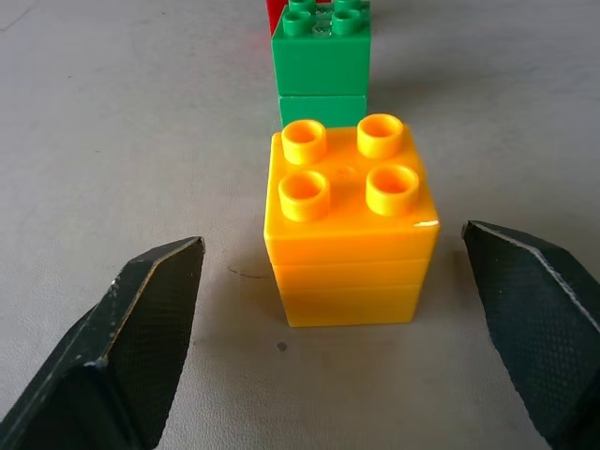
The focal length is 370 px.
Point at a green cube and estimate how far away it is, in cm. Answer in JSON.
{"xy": [322, 49], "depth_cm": 11.6}
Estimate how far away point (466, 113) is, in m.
0.141
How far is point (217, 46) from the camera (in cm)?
19.5
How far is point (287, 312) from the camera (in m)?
0.090
